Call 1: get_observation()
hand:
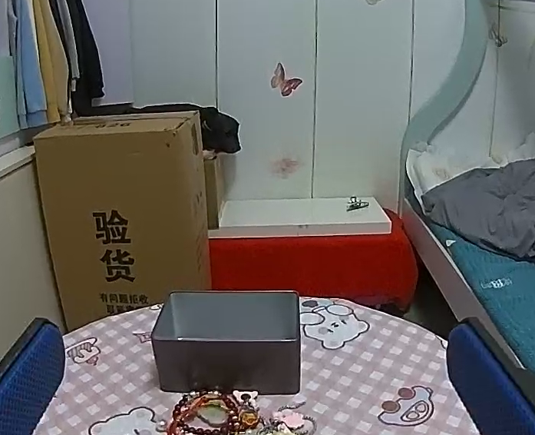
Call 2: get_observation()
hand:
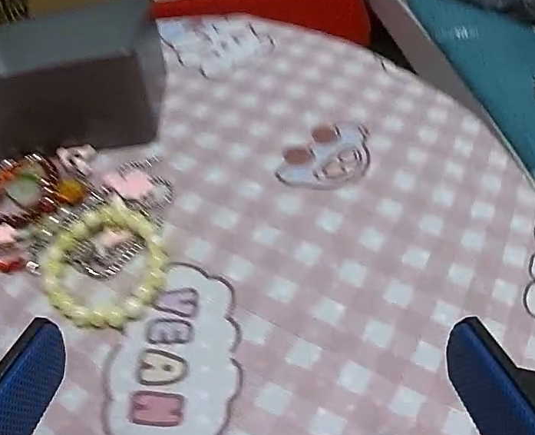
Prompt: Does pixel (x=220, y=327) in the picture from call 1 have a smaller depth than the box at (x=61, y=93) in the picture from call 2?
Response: No

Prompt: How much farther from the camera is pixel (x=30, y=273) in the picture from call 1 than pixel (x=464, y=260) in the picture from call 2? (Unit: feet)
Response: 3.3 feet

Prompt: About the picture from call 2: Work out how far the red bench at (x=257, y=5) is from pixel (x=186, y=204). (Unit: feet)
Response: 4.3 feet

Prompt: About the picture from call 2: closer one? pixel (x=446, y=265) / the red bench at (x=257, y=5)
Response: Pixel (x=446, y=265)

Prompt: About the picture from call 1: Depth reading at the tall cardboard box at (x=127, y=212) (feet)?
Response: 4.2 feet

